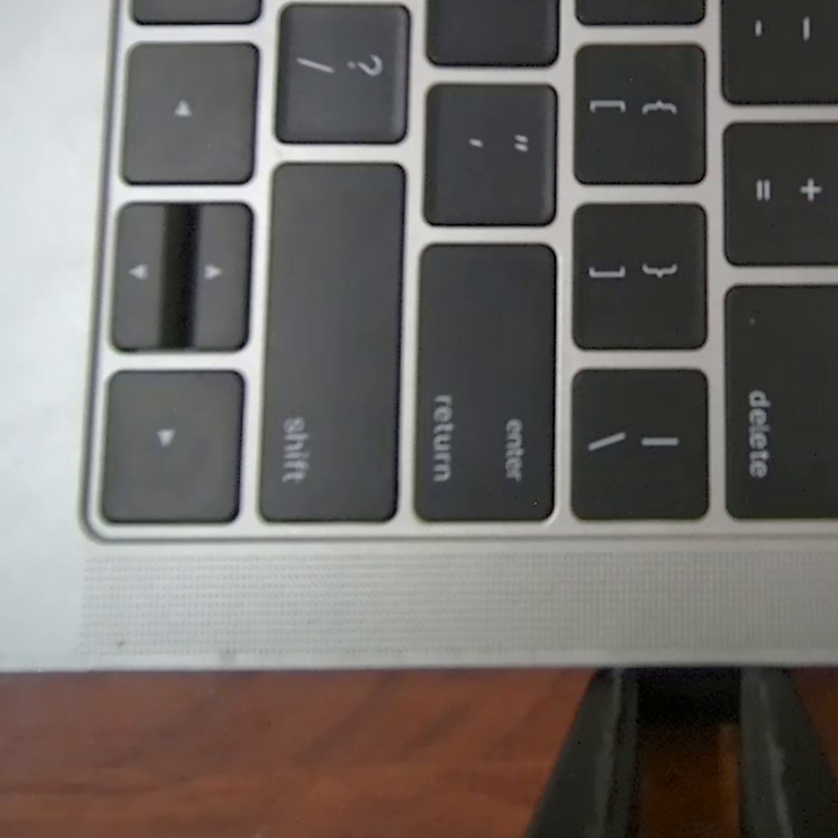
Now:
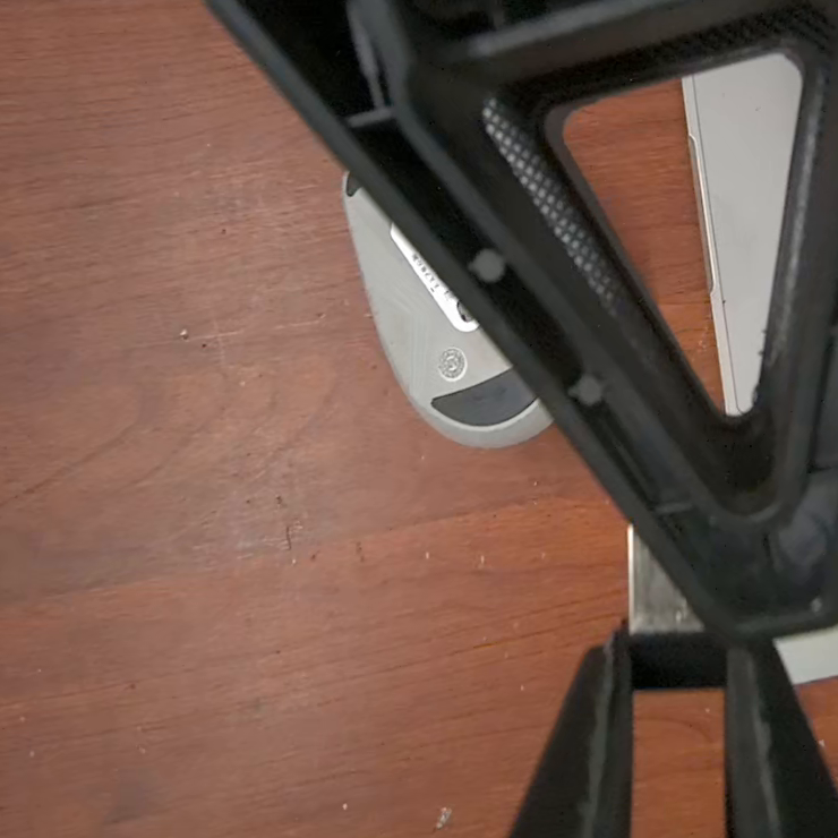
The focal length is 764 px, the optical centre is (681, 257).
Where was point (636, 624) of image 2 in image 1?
moved
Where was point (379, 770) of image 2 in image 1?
out of view
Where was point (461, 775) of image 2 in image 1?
out of view
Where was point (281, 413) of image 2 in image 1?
out of view
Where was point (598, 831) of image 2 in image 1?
on the gripper
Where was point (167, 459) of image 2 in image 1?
out of view
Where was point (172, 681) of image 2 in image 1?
out of view
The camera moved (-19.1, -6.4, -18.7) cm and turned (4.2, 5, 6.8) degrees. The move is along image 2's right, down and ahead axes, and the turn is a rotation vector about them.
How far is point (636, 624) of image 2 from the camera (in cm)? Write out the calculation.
Same point in image 1: it moved, so can't triangulate
Estimated depth ~ 9.6 cm
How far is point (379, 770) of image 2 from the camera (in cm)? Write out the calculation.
Same point in image 1: out of view, so can't triangulate
Estimated depth ~ 25.1 cm
